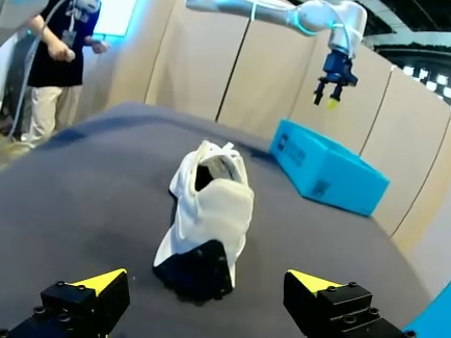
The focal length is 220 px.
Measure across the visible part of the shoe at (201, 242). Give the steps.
Real span ~ 16.7 cm
Edge pixels: (191, 297), (221, 148)
Span in pixels = sqrt((221 - 191)**2 + (297 - 148)**2) = 152 px
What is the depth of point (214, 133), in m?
0.795
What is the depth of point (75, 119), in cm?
187.1
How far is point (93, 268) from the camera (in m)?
0.197
